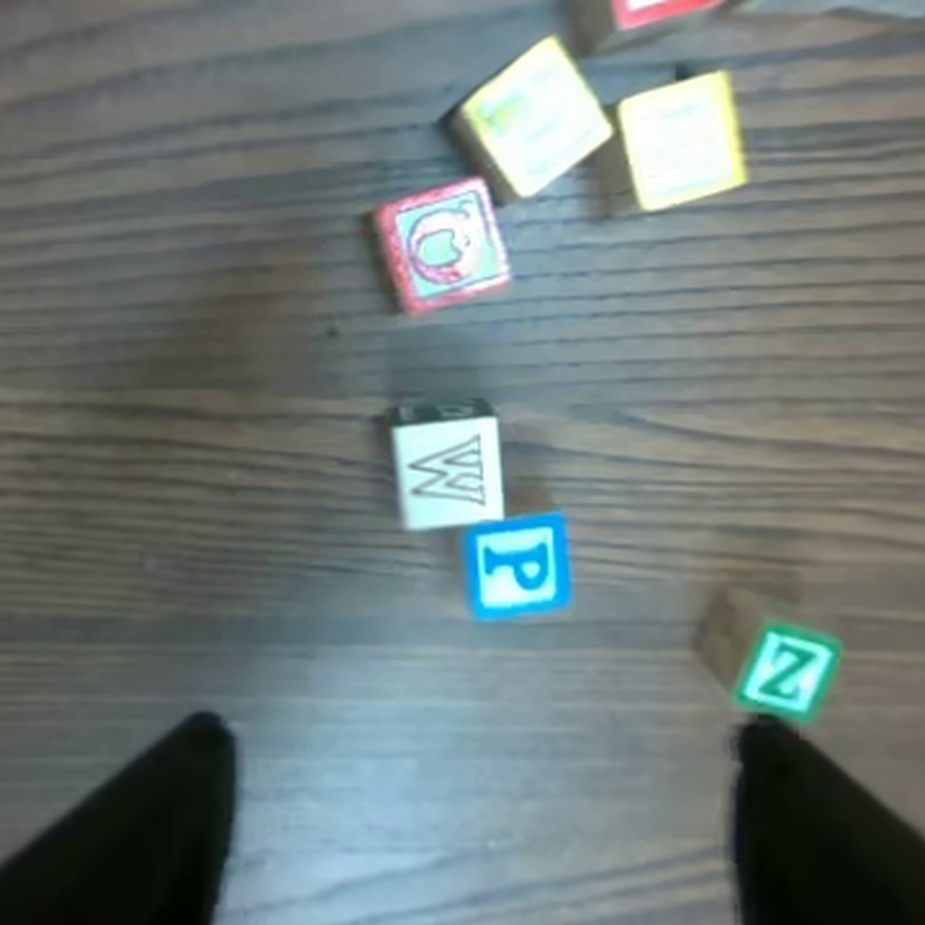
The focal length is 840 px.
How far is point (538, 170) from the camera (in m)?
0.216
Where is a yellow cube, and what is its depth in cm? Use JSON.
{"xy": [679, 119], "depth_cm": 21.7}
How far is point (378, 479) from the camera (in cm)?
26.3
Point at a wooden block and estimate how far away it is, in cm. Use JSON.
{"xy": [530, 124], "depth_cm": 21.3}
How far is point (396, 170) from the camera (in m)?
0.241
